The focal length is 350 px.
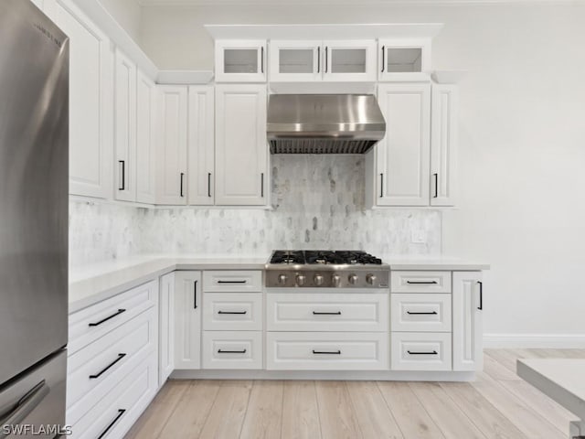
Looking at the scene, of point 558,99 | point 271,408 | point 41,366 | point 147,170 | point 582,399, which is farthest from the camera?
point 558,99

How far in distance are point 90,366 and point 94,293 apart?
0.32m

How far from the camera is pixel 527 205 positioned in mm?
3273

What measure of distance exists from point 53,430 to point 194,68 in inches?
123

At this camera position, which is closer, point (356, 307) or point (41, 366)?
point (41, 366)

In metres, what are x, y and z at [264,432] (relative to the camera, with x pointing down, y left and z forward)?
(1.21, 0.16, 1.98)

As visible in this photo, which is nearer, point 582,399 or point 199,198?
point 582,399

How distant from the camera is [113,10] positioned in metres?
2.80

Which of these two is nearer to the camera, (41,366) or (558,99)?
(41,366)

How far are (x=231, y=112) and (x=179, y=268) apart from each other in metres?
1.33

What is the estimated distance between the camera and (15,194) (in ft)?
2.78

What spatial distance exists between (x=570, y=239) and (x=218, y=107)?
11.3 feet

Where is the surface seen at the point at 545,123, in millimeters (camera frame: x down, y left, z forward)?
(-907, -2377, 3270)

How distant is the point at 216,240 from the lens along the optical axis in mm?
3240

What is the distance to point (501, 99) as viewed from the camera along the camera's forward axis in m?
3.28

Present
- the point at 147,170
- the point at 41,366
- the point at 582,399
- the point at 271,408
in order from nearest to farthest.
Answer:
the point at 582,399 → the point at 41,366 → the point at 271,408 → the point at 147,170

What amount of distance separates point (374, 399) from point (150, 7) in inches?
153

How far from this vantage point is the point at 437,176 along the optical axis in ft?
9.37

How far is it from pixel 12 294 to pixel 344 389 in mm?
2220

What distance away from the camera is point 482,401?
233 cm

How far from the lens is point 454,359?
2.56 meters

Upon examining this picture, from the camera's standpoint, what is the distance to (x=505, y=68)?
3277 millimetres

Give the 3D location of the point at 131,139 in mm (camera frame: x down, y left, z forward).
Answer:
(-573, 1155, 2490)
